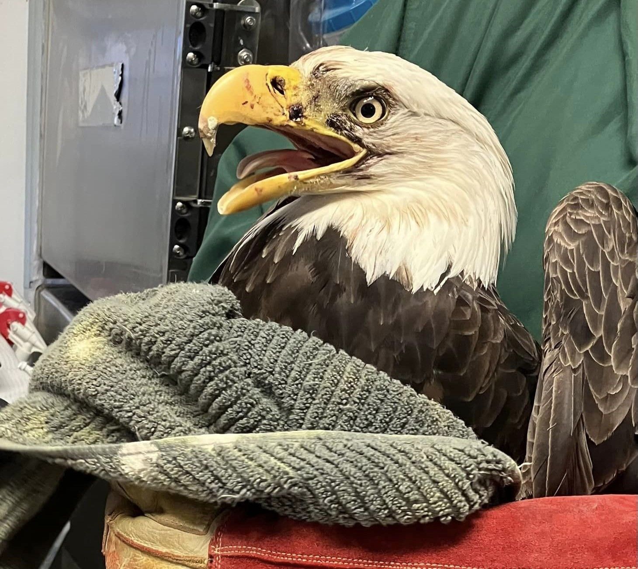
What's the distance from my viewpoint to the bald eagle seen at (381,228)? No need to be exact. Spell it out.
Four hundred thirty millimetres
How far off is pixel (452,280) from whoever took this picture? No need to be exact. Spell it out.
Four hundred twenty-two millimetres
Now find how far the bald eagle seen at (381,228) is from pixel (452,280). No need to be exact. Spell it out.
Thirty-nine millimetres
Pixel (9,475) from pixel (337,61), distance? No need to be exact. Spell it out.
Two hundred twenty-four millimetres
